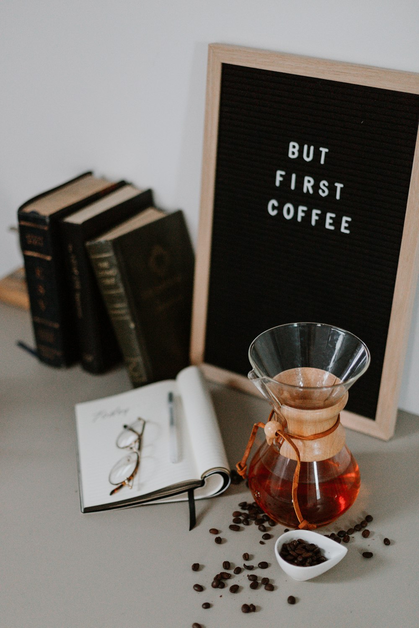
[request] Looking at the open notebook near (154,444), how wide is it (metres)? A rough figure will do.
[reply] 0.16 m.
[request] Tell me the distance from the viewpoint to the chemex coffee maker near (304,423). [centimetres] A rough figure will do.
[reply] 95 cm.
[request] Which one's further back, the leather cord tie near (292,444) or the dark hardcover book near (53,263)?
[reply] The dark hardcover book.
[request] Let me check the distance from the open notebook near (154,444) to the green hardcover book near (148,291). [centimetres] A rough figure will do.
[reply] 19 cm.
